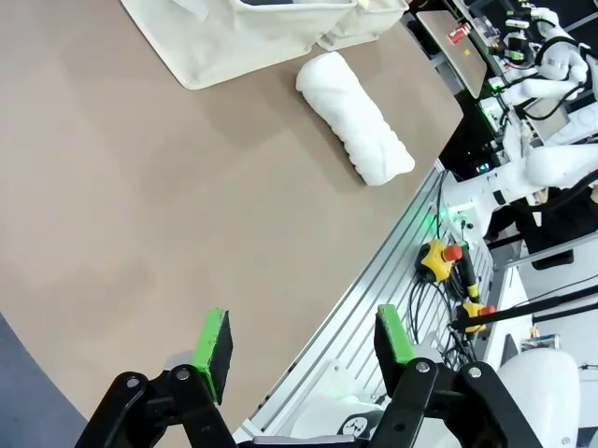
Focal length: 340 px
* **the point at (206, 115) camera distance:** 0.374 m
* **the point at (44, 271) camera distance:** 0.226 m
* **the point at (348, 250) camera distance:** 0.452 m
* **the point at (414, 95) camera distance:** 0.755 m
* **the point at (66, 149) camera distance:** 0.264 m
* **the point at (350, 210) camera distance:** 0.476 m
